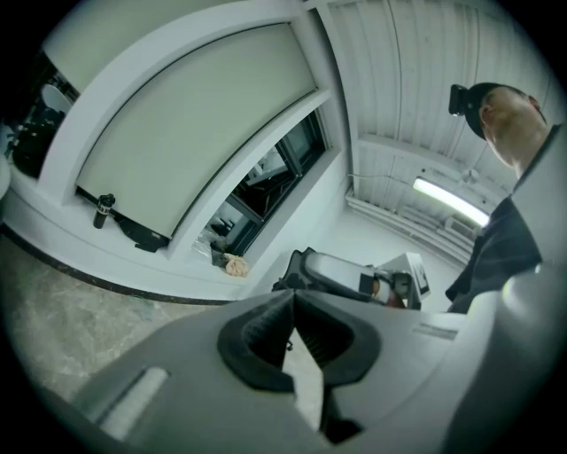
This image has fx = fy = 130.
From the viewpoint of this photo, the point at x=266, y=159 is 4.00 m away.
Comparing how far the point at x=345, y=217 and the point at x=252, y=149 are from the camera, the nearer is the point at x=252, y=149.
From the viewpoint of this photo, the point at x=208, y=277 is 0.97 m away.
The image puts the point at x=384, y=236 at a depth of 2.10 m.
